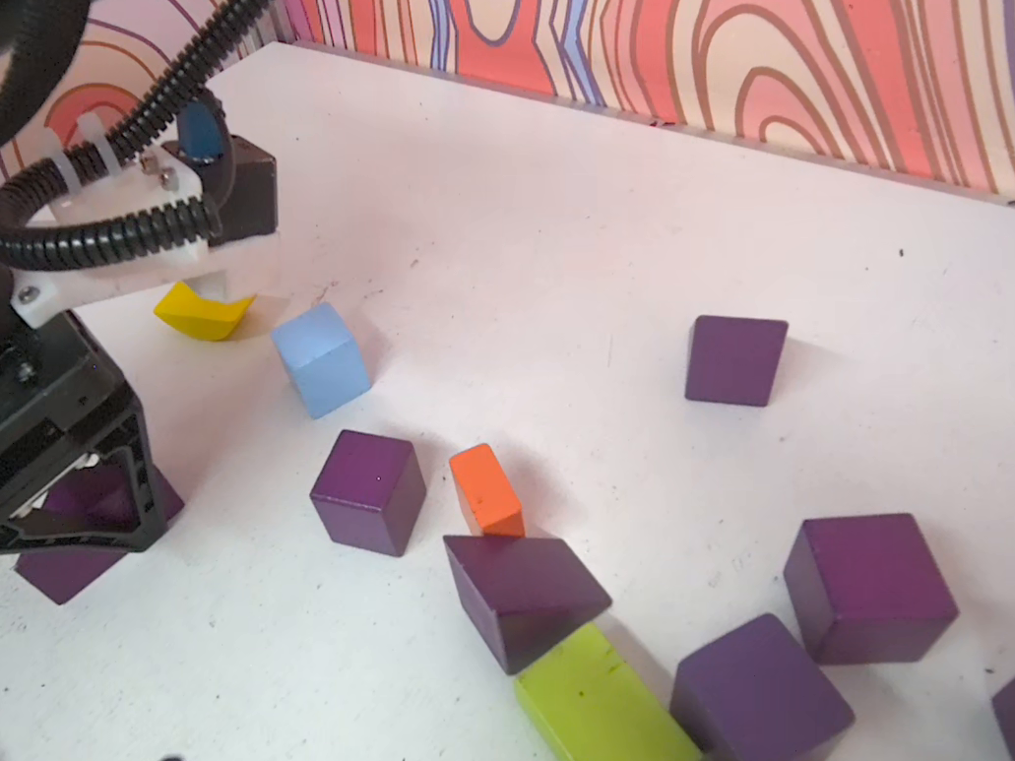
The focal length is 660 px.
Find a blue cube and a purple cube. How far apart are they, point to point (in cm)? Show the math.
Blue cube: pixel (316, 343), depth ≈ 28.5 cm
Purple cube: pixel (756, 704), depth ≈ 16.6 cm
Gap across the image ≈ 16.4 cm
Depth gap = 28.5 - 16.6 = 11.9 cm
Straight-line distance = sqrt(gap across the image^2 + depth gap^2) = sqrt(16.4^2 + 11.9^2) = 20.3 cm
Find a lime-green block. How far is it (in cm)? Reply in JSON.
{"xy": [624, 749], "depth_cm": 17.8}
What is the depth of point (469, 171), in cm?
40.7
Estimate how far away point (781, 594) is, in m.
0.21
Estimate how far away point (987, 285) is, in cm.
27.7
